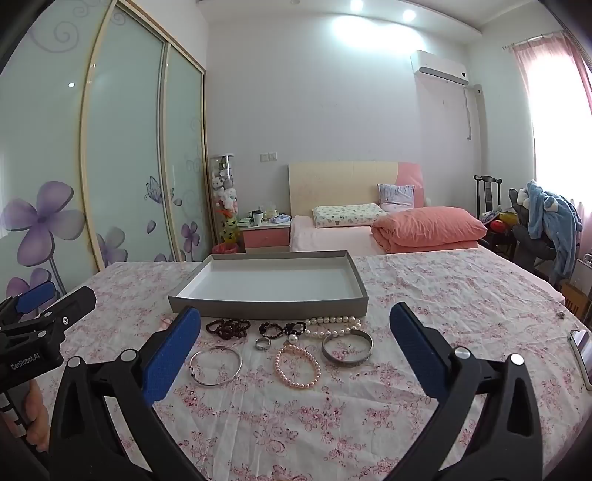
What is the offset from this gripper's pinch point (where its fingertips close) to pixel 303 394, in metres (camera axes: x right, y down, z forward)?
(0.007, 0.124, 0.069)

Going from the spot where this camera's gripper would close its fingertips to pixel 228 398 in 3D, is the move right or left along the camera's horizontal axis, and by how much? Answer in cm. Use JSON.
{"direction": "left", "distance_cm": 7.2}

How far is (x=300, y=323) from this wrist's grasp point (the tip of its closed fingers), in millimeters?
194

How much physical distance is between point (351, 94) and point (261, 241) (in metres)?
1.818

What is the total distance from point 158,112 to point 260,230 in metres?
1.380

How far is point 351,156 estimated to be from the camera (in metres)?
2.235

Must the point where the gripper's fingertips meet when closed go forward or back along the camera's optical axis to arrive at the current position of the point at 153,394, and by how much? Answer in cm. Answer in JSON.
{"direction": "back", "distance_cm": 7.5}

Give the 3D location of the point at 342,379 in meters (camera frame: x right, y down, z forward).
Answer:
(0.051, 0.153, 0.213)

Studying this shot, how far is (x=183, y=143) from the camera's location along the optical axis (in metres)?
1.712

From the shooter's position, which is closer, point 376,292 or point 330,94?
point 376,292

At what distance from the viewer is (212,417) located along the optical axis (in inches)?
6.50

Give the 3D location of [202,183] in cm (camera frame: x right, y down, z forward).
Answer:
(-96.3, -58.9, 218.2)

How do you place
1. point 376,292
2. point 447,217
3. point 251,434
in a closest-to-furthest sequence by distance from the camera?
1. point 251,434
2. point 376,292
3. point 447,217

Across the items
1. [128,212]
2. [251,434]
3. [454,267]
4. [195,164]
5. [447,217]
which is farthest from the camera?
[195,164]

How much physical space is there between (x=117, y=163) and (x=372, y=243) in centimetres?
170.4

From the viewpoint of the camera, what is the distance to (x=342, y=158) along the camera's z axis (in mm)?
2241

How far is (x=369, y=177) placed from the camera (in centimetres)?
222.2

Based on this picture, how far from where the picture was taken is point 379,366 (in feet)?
0.733

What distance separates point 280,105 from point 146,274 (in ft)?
7.174

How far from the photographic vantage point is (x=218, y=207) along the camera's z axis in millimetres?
2200

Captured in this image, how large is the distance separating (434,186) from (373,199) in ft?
2.813

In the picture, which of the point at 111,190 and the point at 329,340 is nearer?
the point at 329,340

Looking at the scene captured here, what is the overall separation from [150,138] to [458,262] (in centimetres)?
180.0

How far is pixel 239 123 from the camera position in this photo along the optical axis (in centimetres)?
213.7

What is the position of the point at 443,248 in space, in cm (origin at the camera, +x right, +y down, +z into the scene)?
(86.9, 4.9, 114.4)

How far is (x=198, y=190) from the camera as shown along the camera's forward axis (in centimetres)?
207.8

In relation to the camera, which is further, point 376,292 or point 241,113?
point 241,113
